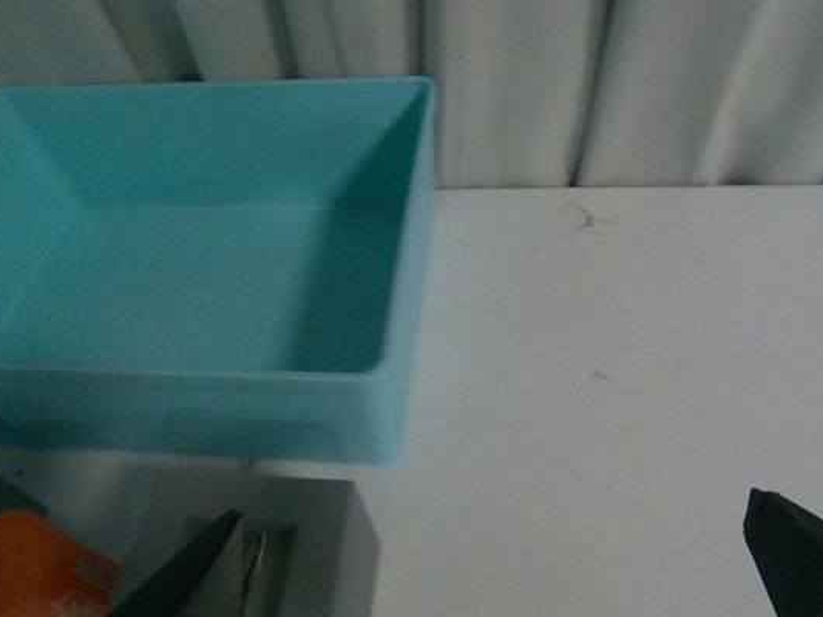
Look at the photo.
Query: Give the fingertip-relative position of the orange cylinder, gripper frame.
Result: Left 173 millimeters, then down 125 millimeters, then forward 97 millimeters
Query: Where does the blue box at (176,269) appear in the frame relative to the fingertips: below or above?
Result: Above
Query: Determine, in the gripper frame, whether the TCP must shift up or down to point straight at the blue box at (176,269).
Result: Down
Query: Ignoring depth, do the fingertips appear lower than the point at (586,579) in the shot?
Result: No
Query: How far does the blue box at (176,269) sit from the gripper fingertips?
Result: 423 millimeters
